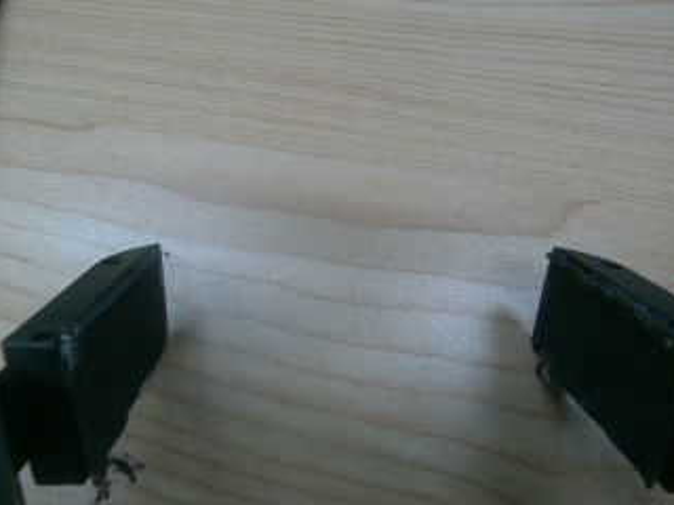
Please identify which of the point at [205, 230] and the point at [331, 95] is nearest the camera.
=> the point at [205, 230]
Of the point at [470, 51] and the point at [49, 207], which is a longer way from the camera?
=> the point at [470, 51]
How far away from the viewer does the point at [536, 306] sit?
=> 0.110 meters
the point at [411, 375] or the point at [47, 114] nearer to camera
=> the point at [411, 375]
